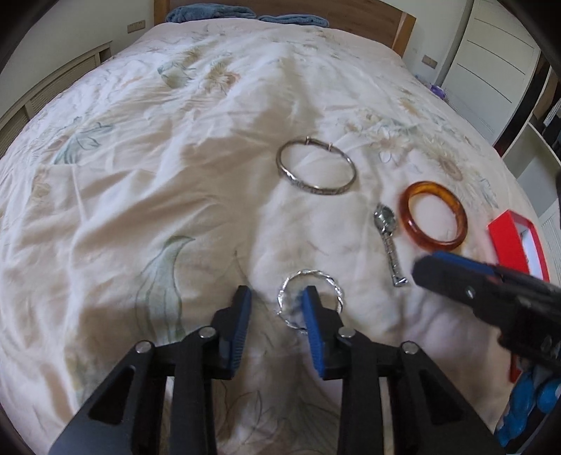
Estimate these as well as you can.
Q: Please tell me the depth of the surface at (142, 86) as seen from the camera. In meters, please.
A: 0.207
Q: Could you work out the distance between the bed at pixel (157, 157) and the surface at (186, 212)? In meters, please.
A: 0.063
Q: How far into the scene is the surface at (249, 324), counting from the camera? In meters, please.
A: 0.106
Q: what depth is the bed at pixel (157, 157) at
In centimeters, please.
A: 13.6
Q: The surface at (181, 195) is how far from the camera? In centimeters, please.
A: 11.5
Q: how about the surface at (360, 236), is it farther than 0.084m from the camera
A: Yes.
